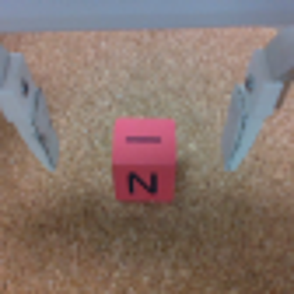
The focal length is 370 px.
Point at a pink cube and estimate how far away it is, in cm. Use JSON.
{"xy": [148, 159], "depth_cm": 18.1}
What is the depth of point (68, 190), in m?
0.215
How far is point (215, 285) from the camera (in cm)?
18.2
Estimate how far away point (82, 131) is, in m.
0.243
